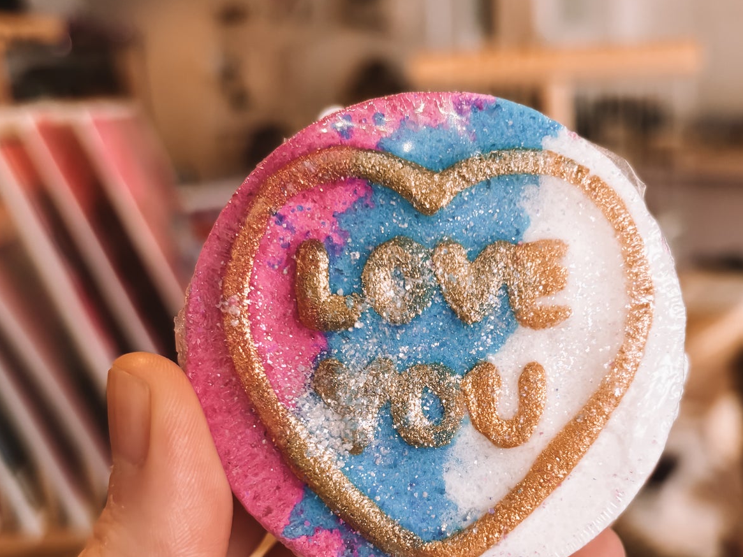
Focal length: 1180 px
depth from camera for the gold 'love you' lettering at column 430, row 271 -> 16.9 centimeters
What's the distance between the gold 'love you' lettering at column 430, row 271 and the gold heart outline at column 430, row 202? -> 1.0 centimeters
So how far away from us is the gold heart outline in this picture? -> 16.7 centimeters
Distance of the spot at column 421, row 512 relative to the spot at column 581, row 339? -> 3.5 centimeters
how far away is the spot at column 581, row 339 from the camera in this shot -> 17.3 centimeters
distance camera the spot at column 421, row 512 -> 17.3 centimeters
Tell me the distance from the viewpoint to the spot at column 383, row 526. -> 17.1 centimeters
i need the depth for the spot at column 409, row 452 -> 17.3 centimeters
